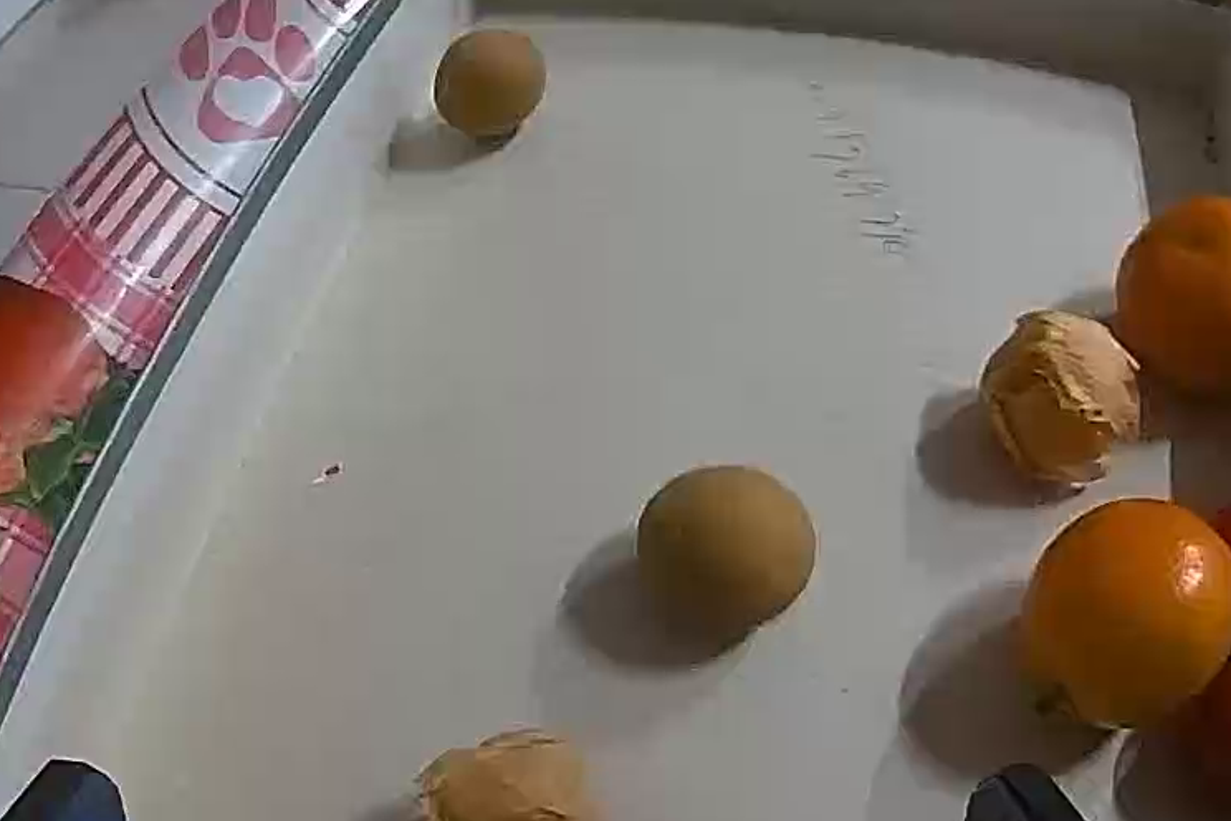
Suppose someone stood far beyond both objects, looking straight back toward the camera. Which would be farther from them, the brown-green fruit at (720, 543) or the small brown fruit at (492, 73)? the brown-green fruit
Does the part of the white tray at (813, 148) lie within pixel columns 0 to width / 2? no
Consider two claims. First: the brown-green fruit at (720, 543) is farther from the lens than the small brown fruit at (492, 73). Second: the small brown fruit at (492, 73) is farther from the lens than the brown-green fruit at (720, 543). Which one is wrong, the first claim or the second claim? the first claim
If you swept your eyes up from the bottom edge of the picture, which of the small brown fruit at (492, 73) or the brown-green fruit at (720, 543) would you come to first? the brown-green fruit
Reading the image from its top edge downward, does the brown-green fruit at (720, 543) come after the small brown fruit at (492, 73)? yes
